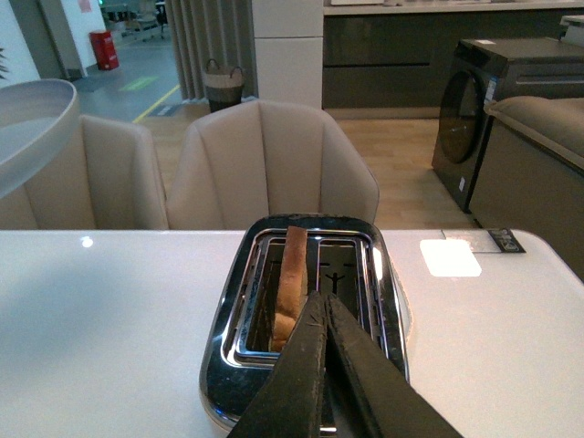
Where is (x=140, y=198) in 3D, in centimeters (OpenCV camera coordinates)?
(-32.8, -5.3, 78.5)

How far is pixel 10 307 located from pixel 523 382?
754 millimetres

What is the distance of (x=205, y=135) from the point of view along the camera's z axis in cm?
83.7

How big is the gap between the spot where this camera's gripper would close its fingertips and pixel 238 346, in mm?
195

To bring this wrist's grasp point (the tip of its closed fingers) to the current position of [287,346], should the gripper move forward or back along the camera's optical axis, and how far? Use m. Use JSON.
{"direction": "back", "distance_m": 0.025}

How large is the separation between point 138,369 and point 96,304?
0.160m

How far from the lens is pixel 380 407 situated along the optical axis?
62mm

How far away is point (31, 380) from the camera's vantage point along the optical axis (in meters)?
0.466

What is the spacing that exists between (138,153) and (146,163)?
3.2cm

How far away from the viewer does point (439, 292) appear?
587 mm

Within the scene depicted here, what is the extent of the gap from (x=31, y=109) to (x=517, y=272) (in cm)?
73.0

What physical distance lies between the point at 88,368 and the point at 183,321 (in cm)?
13.4

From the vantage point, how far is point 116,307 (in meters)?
0.569

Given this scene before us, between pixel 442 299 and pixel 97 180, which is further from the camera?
pixel 97 180

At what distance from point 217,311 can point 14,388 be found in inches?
13.88

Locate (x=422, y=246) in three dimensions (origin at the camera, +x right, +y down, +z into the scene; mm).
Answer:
(246, 45, 687)

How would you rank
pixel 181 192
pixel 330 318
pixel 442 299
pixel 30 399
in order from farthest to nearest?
pixel 181 192 > pixel 442 299 > pixel 30 399 > pixel 330 318

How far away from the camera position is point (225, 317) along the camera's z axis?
0.982 ft

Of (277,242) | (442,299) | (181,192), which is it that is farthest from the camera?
(181,192)

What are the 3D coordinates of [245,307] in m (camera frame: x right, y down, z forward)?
(-0.040, 0.073, 0.313)

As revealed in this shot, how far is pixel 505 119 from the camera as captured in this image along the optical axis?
163.3 cm

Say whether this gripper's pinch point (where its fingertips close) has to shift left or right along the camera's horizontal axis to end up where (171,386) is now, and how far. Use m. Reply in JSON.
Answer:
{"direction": "left", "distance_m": 0.160}

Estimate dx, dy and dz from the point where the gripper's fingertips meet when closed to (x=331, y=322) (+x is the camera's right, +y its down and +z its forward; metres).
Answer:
(0.001, 0.001, -0.015)

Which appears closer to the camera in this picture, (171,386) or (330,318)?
(330,318)

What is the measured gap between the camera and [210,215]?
856mm

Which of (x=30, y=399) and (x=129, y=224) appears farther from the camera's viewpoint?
(x=129, y=224)

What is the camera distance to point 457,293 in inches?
23.02
